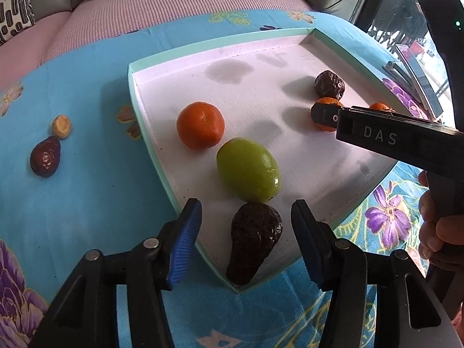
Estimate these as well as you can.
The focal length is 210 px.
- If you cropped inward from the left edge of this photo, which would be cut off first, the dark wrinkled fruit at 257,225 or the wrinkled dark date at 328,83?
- The dark wrinkled fruit
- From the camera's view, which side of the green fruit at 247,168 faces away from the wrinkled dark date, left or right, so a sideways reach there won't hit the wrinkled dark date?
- Left
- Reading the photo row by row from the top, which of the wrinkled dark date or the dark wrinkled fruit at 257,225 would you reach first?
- The wrinkled dark date
